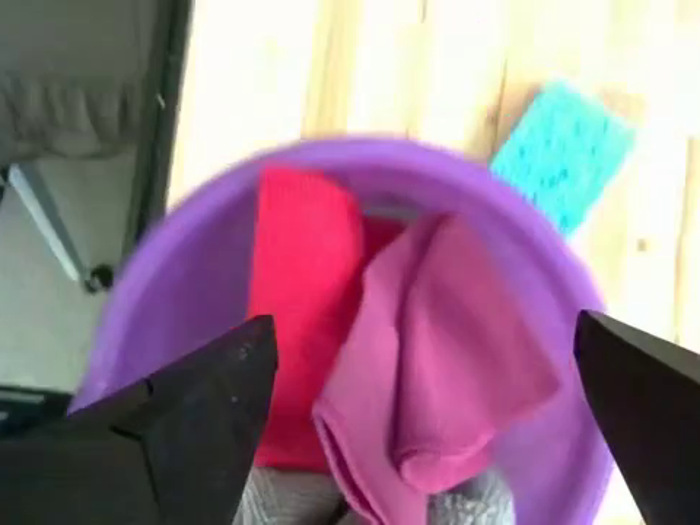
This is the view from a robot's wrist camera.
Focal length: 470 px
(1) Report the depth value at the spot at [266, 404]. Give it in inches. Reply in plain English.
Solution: Looking through the camera, the spot at [266, 404] is about 4 inches away.
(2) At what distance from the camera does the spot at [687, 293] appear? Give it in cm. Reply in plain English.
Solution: From where the picture was taken, the spot at [687, 293] is about 28 centimetres away.
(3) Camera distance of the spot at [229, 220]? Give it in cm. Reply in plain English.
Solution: From the lens, the spot at [229, 220] is about 16 centimetres away.
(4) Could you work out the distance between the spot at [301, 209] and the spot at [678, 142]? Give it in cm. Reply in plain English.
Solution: The estimated distance from the spot at [678, 142] to the spot at [301, 209] is 26 centimetres.
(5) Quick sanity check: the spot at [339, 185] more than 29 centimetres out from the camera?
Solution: No.
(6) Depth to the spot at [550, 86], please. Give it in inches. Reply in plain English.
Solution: The camera sees the spot at [550, 86] at a depth of 10 inches.
